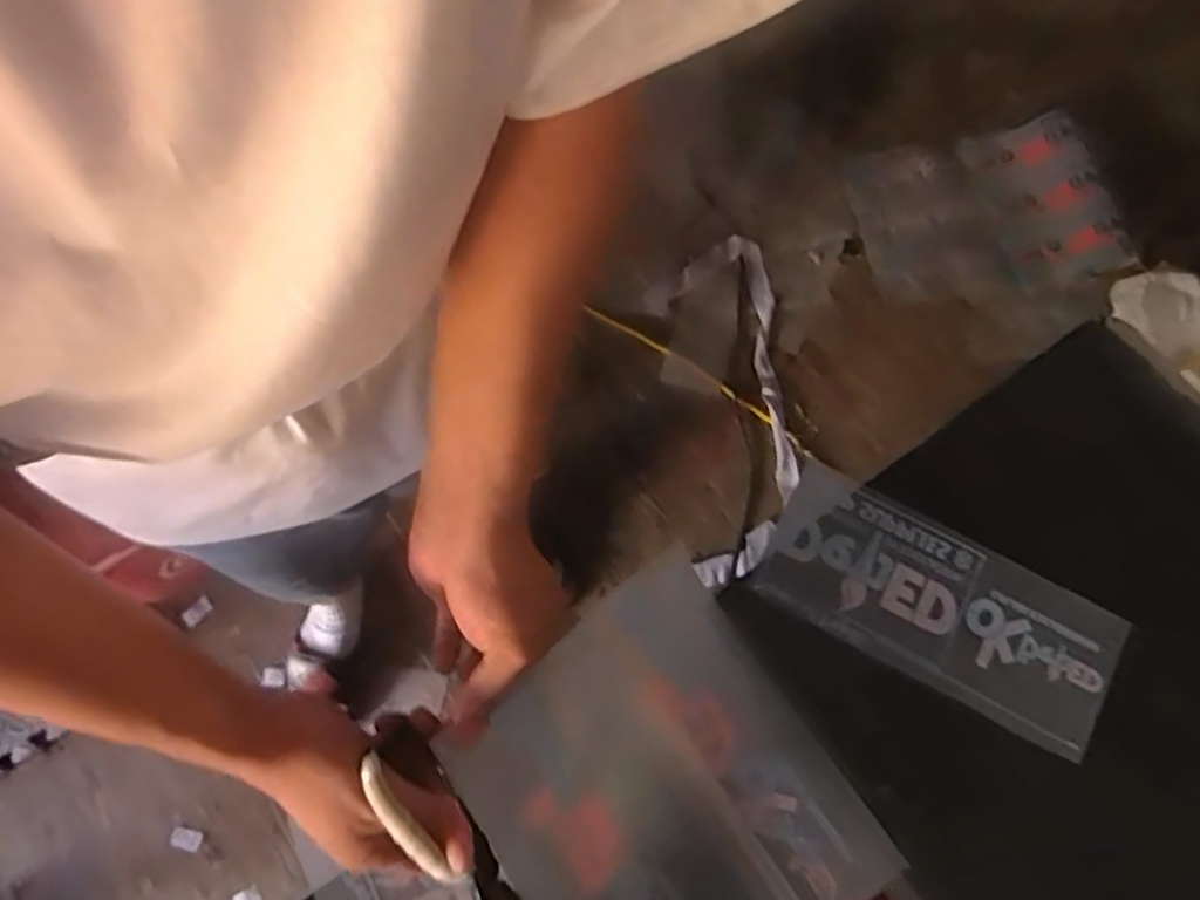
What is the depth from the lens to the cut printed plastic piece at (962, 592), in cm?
53.7
